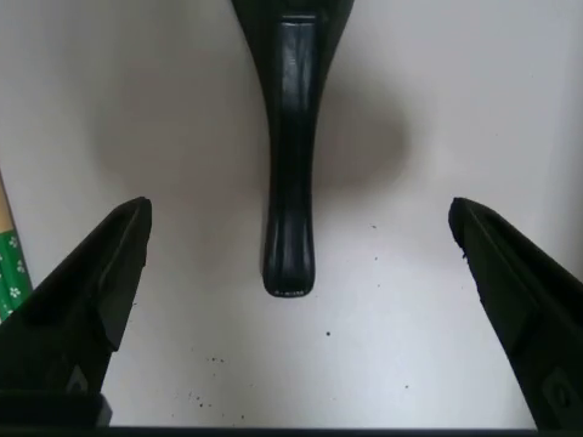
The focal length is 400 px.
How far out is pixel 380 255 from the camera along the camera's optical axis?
18.7 cm

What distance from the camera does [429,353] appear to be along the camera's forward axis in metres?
0.20

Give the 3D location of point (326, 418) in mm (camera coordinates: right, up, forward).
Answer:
(19, -109, 217)

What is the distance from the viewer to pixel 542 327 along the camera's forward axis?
0.284 feet

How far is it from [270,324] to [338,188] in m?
0.08

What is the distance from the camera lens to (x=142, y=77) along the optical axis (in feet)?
0.53

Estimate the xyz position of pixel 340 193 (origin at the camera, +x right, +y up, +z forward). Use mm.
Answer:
(21, 11, 176)

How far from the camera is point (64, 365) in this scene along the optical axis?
73 mm

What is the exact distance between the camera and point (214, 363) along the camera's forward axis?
0.667 feet

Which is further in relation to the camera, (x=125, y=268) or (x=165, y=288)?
(x=165, y=288)

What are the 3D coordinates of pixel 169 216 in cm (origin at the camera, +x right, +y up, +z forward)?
(-5.6, 0.1, 18.1)

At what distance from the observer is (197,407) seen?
212 millimetres

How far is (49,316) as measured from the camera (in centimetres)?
7.9

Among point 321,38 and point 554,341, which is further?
point 321,38

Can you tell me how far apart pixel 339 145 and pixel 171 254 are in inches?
3.64

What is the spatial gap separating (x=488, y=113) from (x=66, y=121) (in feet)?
0.59

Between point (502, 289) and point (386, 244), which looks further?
point (386, 244)

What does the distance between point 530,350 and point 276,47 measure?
0.12m

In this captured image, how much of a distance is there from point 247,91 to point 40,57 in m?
0.09

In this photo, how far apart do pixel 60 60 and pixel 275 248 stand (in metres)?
0.12

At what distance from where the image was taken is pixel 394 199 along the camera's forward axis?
179 mm
